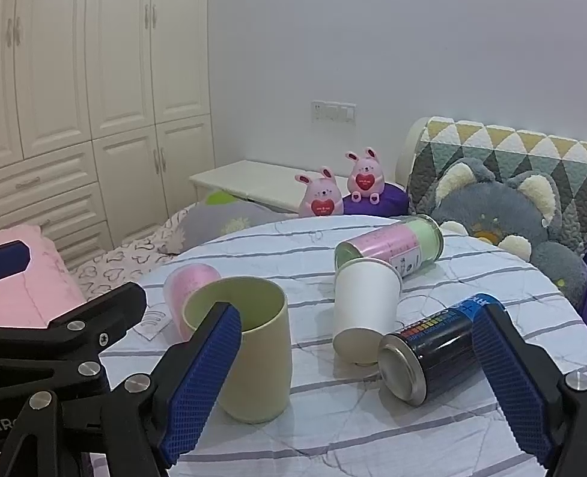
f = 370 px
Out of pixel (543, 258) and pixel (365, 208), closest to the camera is pixel (543, 258).
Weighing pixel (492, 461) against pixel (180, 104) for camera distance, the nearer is pixel (492, 461).
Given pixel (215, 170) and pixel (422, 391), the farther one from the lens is pixel (215, 170).
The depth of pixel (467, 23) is 99.7 centimeters.
